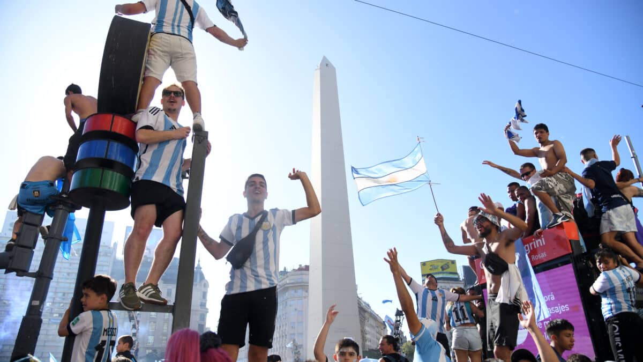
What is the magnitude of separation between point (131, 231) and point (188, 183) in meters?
0.40

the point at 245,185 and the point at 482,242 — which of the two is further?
the point at 482,242

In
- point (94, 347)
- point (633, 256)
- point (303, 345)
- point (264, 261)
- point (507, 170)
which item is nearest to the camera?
point (94, 347)

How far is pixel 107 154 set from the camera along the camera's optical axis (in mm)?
2240

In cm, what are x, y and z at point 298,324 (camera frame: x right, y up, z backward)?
(-305, -1916, -5547)

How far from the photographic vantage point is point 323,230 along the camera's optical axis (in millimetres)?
15172

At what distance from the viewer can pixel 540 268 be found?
15.5 ft

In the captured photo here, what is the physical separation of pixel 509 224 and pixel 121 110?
4.66 meters

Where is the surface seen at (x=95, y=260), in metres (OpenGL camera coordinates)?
(-1.23, -0.43, -2.25)

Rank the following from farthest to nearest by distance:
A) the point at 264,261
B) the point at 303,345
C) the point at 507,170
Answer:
the point at 303,345, the point at 507,170, the point at 264,261

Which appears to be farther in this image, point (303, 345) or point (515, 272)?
point (303, 345)

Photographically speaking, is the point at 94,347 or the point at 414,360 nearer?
the point at 94,347

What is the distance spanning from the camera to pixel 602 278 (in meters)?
3.60

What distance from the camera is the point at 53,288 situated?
48219mm

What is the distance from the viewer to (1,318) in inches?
1231

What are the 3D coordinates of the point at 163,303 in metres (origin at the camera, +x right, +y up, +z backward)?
(-0.79, -0.61, -2.07)

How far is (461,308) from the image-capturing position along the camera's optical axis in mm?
4938

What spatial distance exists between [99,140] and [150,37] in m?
0.96

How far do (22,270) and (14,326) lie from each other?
39277mm

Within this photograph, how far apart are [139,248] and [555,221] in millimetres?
4404

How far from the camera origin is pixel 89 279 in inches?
83.0

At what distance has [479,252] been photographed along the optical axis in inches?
177

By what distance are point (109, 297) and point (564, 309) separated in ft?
13.8
